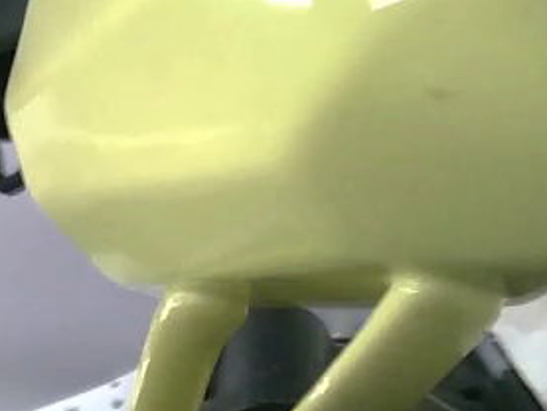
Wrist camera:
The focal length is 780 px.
* **the point at (384,157) camera range:** 0.08m
* **foreground pick, the point at (518,340) vs the point at (235,166):** The point at (235,166)
* **the point at (129,99) distance to camera:** 0.11m
* **sensor-to-point at (520,36) distance:** 0.07m
